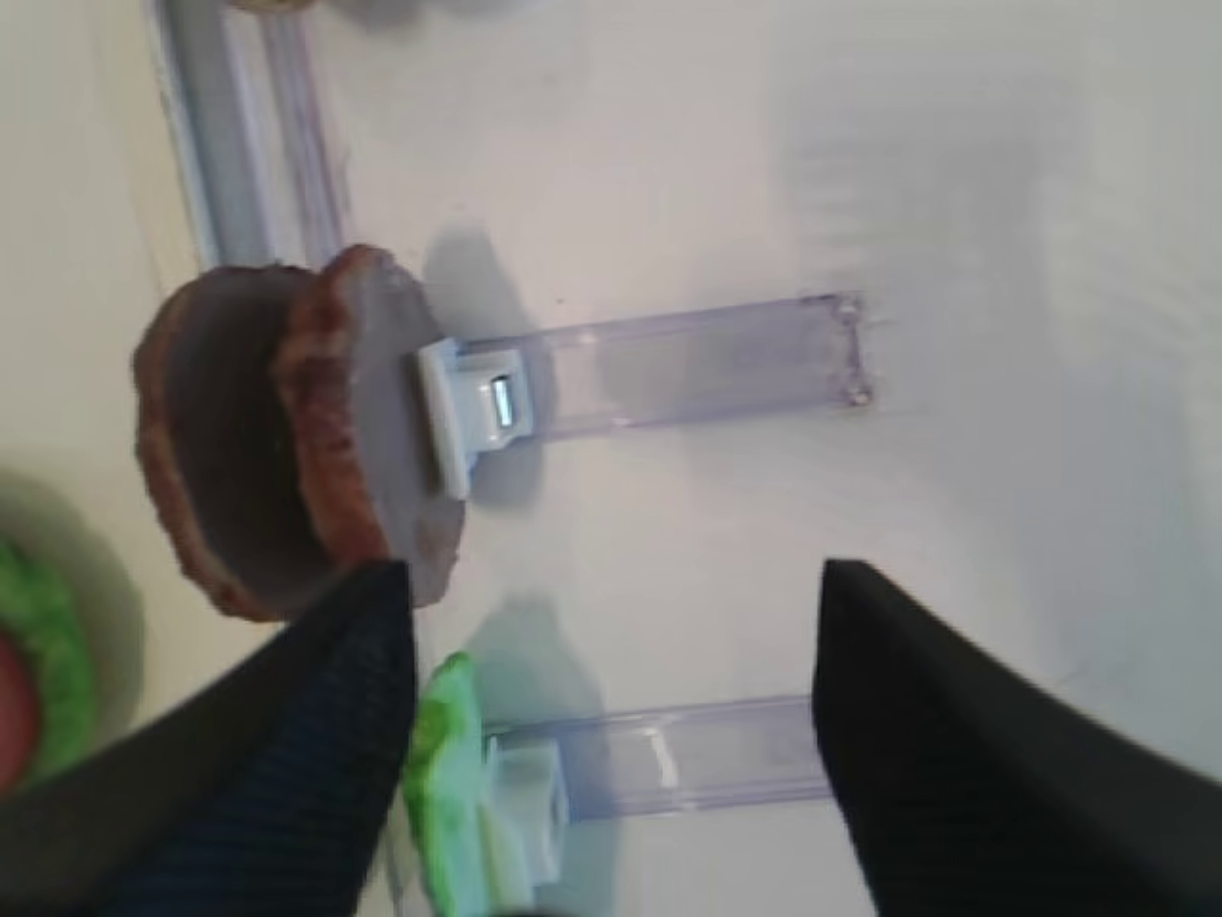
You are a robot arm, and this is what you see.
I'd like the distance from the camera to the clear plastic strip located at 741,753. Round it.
I'd say 30 centimeters.
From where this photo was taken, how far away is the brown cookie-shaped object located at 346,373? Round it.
Depth: 19 centimeters.
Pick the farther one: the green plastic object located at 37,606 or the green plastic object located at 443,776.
Farther: the green plastic object located at 37,606
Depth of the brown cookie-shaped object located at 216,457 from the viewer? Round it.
21 centimeters.
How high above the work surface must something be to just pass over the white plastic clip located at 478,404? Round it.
Its top is 5 centimeters up.
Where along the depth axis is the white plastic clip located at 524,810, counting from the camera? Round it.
Estimated at 27 centimeters.
